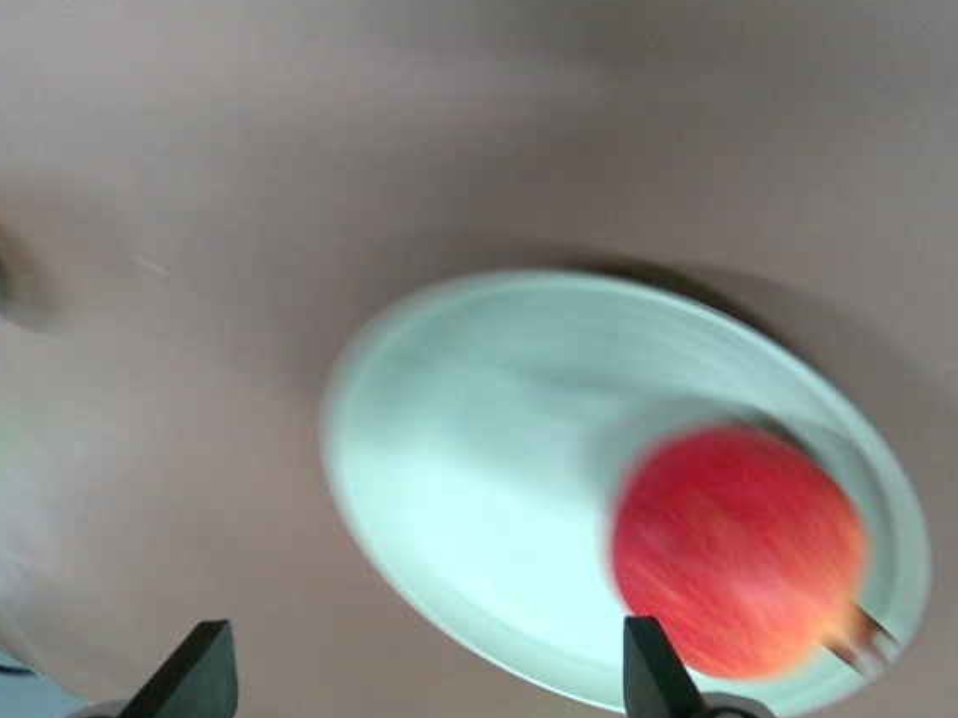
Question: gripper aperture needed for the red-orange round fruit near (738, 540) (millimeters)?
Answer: Approximately 76mm.

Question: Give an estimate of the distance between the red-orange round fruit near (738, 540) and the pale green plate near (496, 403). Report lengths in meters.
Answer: Approximately 0.109m.

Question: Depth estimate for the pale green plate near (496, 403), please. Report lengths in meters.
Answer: Approximately 0.267m.

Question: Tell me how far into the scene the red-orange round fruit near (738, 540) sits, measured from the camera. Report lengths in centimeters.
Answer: Approximately 19.2cm.

